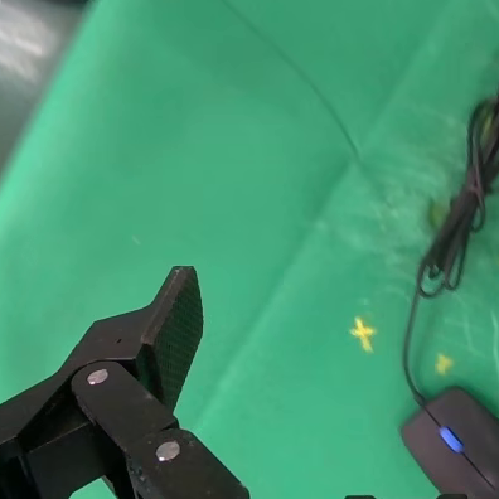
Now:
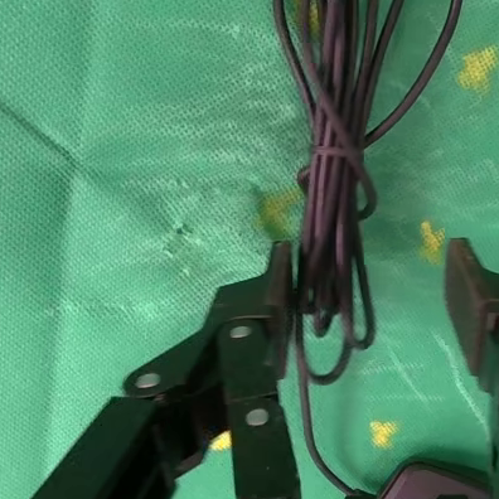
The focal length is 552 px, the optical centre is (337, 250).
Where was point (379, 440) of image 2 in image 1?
[440, 367]
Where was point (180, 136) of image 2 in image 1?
[407, 160]
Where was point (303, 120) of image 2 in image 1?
[465, 173]
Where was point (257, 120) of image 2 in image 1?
[446, 165]
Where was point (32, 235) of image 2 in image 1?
[322, 182]
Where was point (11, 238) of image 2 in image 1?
[312, 181]
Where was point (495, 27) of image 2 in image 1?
out of view
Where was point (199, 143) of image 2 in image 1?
[415, 166]
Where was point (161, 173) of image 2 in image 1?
[392, 174]
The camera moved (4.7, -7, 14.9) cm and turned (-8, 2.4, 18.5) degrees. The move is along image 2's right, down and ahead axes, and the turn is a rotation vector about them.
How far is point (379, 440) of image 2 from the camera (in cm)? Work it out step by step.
In image 1: (440, 367)
Lens distortion: small
Without the rotation = (440, 367) rotated by (8, -2.4, -18.5) degrees = (434, 255)
Parallax in y = 255 − 440 = -185 px
Pixels from centre = 255 − 250 = 5 px
Depth = (focal length × move down − pixels from centre × move ahead) ÷ parallax = (552 × (-7) − 5 × 14.9) ÷ (-185) = (-3864 − 74.5) ÷ (-185) = -3938.5 ÷ (-185) = 21.3 cm
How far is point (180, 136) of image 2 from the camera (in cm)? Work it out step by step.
In image 1: (407, 160)
Lens distortion: small
Without the rotation = (407, 160) rotated by (8, -2.4, -18.5) degrees = (340, 66)
Parallax in x = 340 − 180 = 160 px
Pixels from centre = 340 − 337 = 3 px
Depth = (focal length × move right − pixels from centre × move ahead) ÷ parallax = (552 × 4.7 − 3 × 14.9) ÷ 160 = (2594.4 − 44.7) ÷ 160 = 2549.7 ÷ 160 = 15.9 cm
